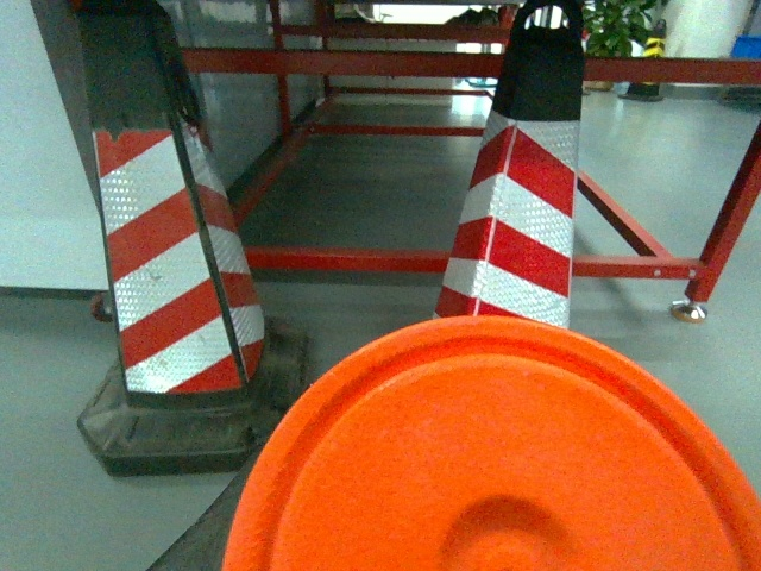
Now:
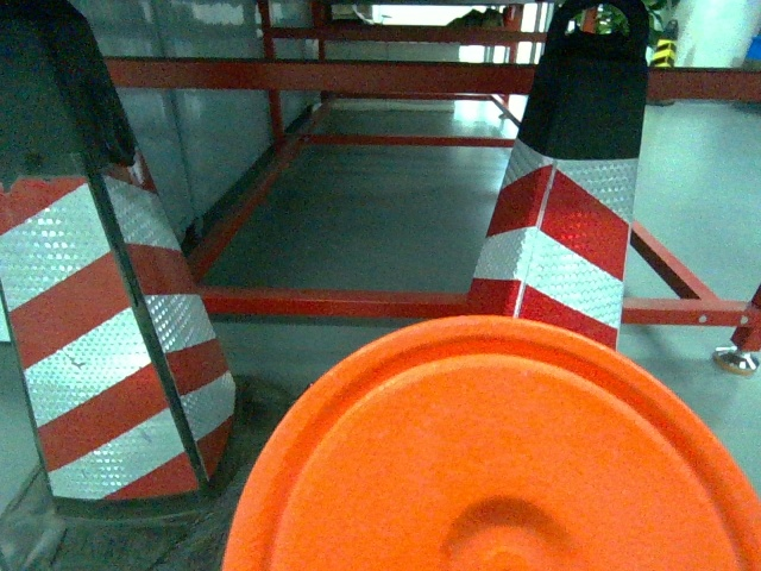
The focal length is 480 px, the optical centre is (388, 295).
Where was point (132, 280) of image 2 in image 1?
[199, 211]
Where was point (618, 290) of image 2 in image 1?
[569, 226]
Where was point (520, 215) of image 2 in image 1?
[491, 166]
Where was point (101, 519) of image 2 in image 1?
[165, 409]
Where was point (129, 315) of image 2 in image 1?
[195, 239]
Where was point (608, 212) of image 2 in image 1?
[558, 162]
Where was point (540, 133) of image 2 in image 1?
[506, 102]
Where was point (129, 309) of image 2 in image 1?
[195, 234]
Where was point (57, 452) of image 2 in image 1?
[134, 351]
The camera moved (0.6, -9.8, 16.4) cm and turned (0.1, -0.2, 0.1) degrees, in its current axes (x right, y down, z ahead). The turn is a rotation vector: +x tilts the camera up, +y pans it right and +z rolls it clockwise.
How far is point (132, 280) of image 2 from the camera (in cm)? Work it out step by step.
In image 1: (199, 211)
Lens distortion: small
With the camera's turn undone = (199, 211) rotated by (-0.1, 0.2, -0.1) degrees = (201, 212)
Shift in x = 201 - 132 = 69 px
Pixels from centre = 201 - 388 = -187 px
Depth = (focal length * move right - pixels from centre * move ahead) / shift = (480 * 0.6 - (-187) * 16.4) / 69 = (288 - (-3066.8)) / 69 = 3354.8 / 69 = 48.6 cm
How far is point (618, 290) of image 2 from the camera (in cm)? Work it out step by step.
In image 1: (569, 226)
Lens distortion: small
With the camera's turn undone = (569, 226) rotated by (-0.1, 0.2, -0.1) degrees = (571, 226)
Shift in y = 226 - 290 = -64 px
Pixels from centre = 226 - 295 = -69 px
Depth = (focal length * move down - pixels from centre * move ahead) / shift = (480 * (-9.8) - (-69) * 16.4) / (-64) = (-4704 - (-1131.6)) / (-64) = -3572.4 / (-64) = 55.8 cm
